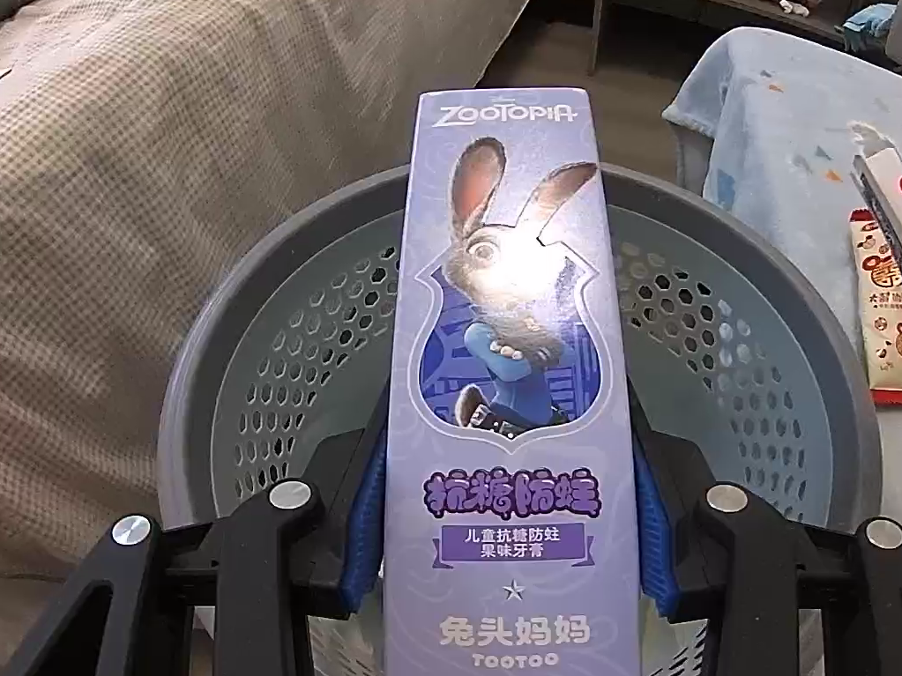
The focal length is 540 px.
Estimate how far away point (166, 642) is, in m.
0.051
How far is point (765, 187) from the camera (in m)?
0.321
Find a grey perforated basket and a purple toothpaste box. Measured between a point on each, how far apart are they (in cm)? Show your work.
Grey perforated basket: at (741, 362), depth ≈ 24.3 cm
Purple toothpaste box: at (511, 593), depth ≈ 7.7 cm
Gap across the image ≈ 11.3 cm
Depth gap = 24.3 - 7.7 = 16.6 cm
Distance = sqrt(gap across the image^2 + depth gap^2) = sqrt(11.3^2 + 16.6^2) = 20.1 cm
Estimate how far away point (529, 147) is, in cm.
12.1
